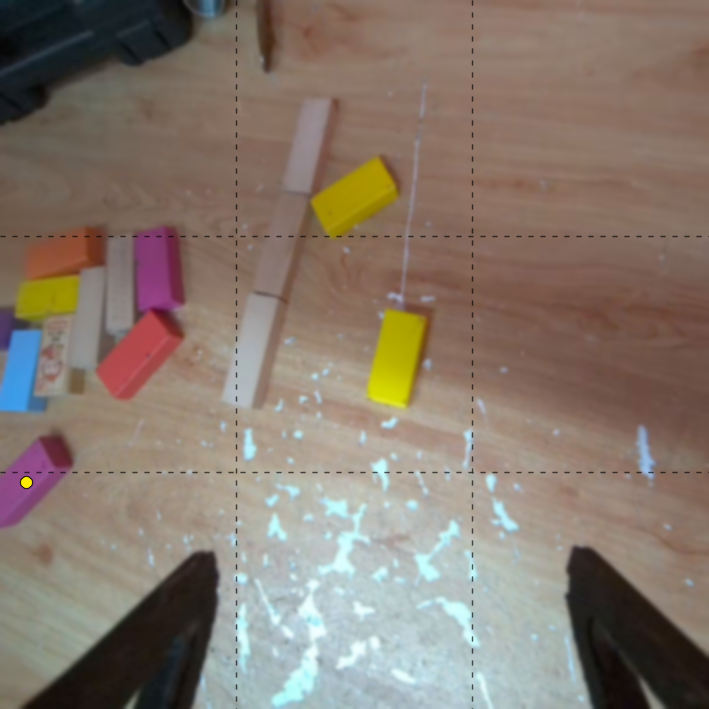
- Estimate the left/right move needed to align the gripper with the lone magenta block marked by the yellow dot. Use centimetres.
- 27.2 cm to the left.
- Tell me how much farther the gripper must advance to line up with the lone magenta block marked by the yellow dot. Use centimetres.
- 15.5 cm.
